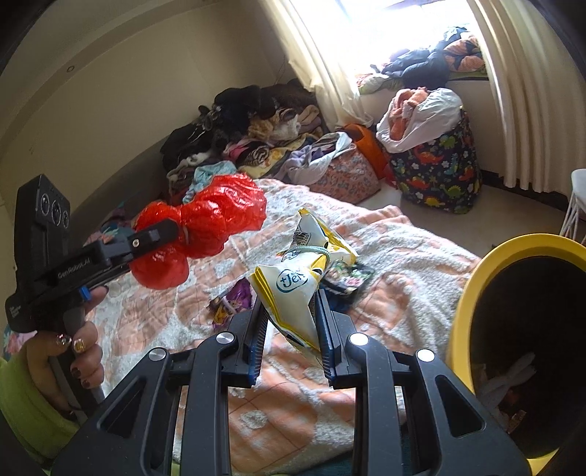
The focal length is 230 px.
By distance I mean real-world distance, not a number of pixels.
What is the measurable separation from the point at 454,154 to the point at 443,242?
80.2 cm

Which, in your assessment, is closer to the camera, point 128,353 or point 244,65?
point 128,353

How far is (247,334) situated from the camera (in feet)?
0.27

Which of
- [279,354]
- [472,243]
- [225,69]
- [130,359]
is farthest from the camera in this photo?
[225,69]

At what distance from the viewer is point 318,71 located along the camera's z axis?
133.5 cm

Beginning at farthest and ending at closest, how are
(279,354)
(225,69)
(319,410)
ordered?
(225,69), (279,354), (319,410)

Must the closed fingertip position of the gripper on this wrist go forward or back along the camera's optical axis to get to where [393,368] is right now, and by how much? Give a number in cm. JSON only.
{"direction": "back", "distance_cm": 6.5}

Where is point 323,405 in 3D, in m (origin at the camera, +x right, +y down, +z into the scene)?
(0.029, 0.148, 0.162)

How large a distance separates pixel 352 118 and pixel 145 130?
6.727 feet

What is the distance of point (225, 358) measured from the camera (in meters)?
0.07

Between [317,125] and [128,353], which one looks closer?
[128,353]

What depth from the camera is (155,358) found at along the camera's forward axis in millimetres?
62

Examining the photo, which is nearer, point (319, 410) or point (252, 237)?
point (319, 410)

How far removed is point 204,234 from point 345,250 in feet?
0.36

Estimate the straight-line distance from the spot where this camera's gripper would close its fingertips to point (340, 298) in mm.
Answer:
120

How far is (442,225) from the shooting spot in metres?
0.92

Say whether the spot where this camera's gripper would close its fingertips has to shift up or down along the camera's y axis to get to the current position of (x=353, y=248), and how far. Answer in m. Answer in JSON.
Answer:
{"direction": "up", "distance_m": 0.026}

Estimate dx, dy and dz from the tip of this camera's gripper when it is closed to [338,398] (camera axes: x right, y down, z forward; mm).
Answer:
(41, 105, 33)

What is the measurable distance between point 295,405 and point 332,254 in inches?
6.16

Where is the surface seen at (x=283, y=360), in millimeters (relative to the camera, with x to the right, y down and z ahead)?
(-8, 130, 220)

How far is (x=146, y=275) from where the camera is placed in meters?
0.15

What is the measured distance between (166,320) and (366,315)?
34.7 centimetres

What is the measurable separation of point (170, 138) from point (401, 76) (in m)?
1.80

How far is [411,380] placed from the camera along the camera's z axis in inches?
2.39

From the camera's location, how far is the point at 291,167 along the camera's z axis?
53.85 inches

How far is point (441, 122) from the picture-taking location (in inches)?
27.19

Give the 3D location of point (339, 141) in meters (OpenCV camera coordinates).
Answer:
(0.309, -0.631, 1.320)
